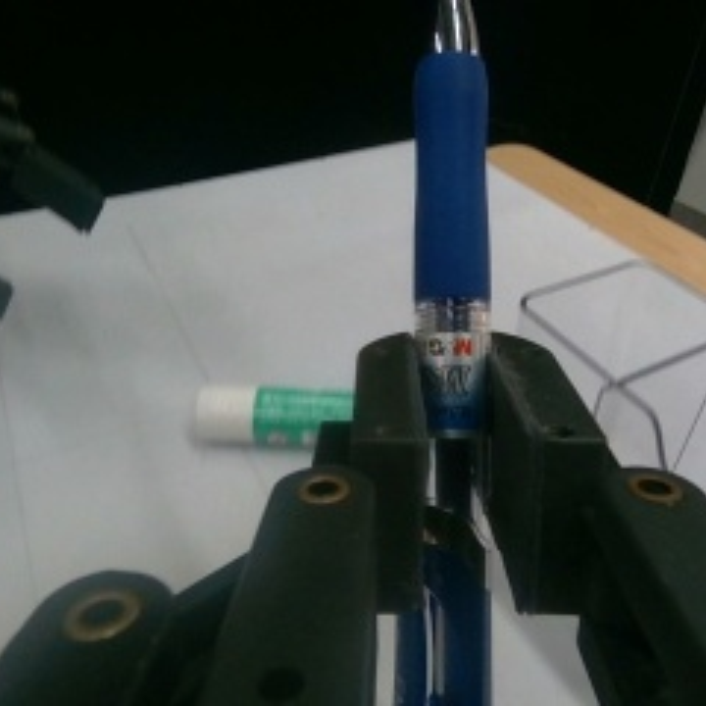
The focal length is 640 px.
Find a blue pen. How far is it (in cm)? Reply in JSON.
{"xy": [466, 198], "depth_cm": 9.8}
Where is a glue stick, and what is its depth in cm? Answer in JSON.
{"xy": [266, 416], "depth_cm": 27.7}
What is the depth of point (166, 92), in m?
0.888
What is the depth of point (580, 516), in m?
0.073
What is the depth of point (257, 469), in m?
0.281
